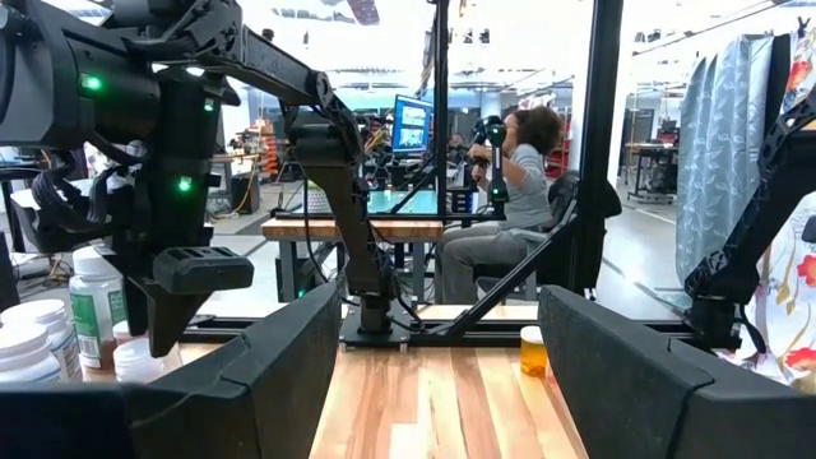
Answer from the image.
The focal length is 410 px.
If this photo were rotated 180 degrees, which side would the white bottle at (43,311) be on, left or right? Right.
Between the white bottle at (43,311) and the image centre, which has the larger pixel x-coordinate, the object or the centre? The centre.
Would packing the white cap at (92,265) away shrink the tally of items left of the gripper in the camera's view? Yes.
